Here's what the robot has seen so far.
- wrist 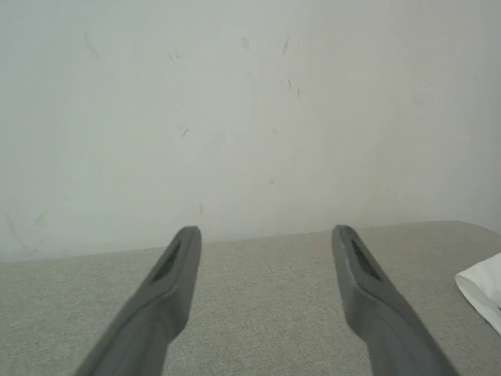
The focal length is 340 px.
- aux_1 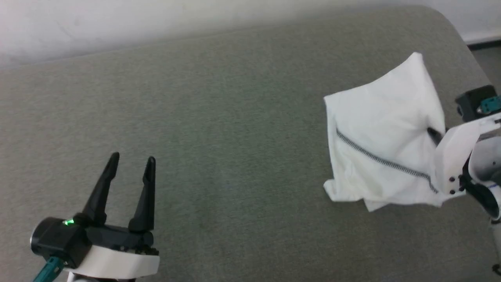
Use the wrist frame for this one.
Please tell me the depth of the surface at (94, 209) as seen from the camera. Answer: The camera is 510 mm from the surface at (94, 209).
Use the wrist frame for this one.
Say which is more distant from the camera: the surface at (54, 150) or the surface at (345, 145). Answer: It's the surface at (345, 145).
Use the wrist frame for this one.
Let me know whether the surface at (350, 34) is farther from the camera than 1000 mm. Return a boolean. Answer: false
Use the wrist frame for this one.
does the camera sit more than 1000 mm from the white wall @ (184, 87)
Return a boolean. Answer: false
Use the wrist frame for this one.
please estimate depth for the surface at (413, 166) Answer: 693 mm or so.
